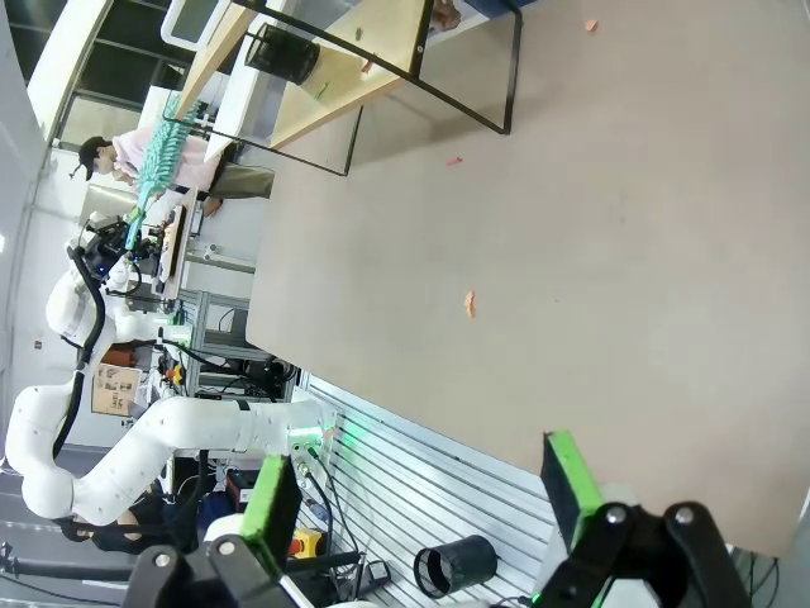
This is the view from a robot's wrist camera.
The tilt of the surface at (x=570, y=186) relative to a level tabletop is 0 deg.
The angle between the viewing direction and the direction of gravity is 52 deg.
